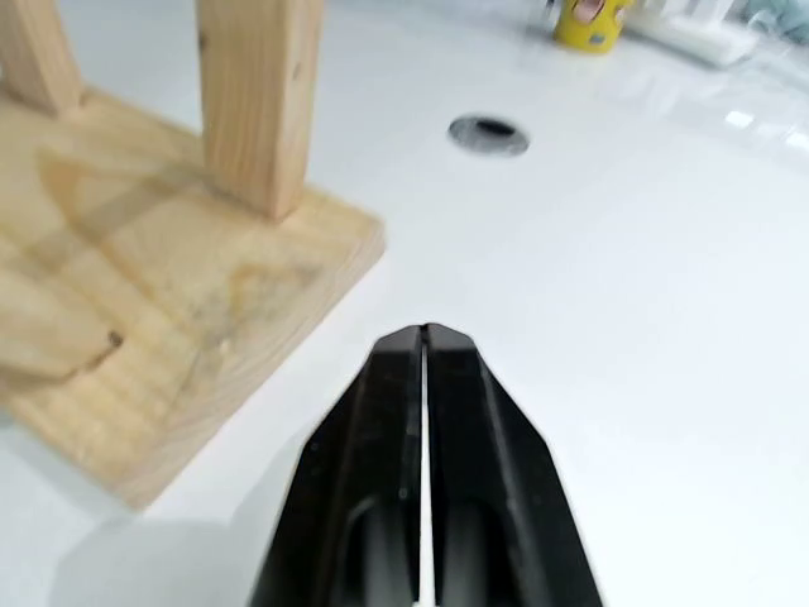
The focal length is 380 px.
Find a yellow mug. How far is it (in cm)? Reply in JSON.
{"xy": [590, 24], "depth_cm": 40.3}
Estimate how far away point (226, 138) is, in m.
0.159
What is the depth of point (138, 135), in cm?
19.1
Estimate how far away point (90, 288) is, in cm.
13.5
